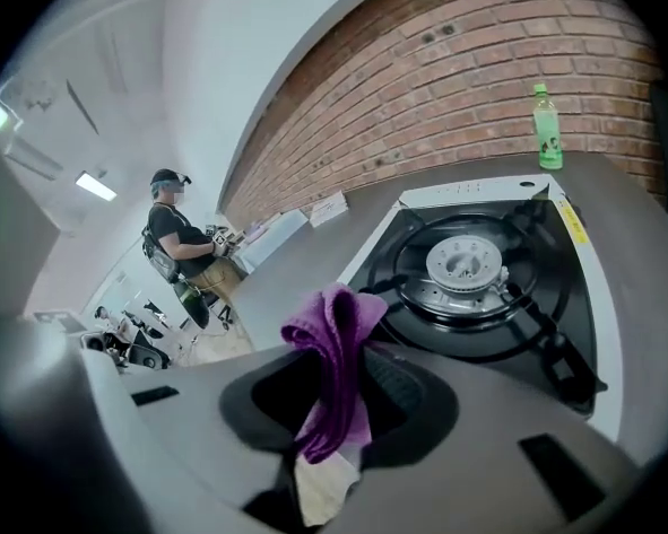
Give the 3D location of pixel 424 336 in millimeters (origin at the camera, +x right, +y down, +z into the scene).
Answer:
(65, 51, 110)

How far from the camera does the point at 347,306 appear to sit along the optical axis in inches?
4.01

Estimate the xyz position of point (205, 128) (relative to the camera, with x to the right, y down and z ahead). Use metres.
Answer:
(-1.226, -1.282, 1.088)

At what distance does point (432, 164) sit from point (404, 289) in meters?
0.67

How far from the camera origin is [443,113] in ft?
1.26

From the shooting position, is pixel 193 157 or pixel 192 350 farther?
pixel 192 350

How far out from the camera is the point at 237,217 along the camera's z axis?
2.89 metres

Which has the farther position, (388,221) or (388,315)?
(388,221)

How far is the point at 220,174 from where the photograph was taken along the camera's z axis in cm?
159.1

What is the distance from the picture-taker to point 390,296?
0.490ft

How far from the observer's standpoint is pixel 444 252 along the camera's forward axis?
15.1 cm

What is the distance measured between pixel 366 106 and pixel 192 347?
3765mm

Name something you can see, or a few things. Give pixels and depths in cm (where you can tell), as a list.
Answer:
- cloth (332, 343): 9.0 cm
- person (181, 247)
- burner (468, 264): 13.3 cm

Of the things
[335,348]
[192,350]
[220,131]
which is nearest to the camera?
[335,348]

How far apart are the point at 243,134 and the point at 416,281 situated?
138.8cm

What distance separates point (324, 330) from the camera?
0.303 ft

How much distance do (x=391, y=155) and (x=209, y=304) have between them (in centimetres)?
267.1

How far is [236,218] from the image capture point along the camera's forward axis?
2990 millimetres
